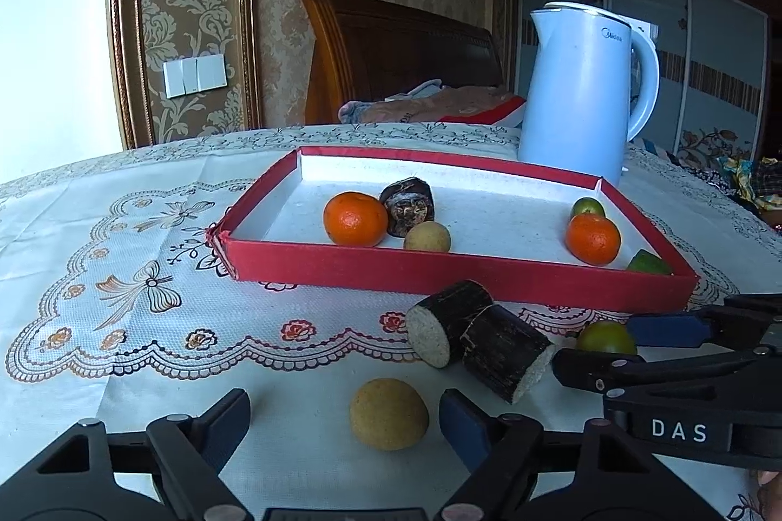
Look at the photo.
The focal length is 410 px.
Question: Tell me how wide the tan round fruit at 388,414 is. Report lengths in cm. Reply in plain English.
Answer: I'd say 3.1 cm.

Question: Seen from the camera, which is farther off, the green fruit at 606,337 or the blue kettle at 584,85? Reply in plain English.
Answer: The blue kettle.

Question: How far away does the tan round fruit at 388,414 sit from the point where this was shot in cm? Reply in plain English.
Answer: 14.6 cm or so.

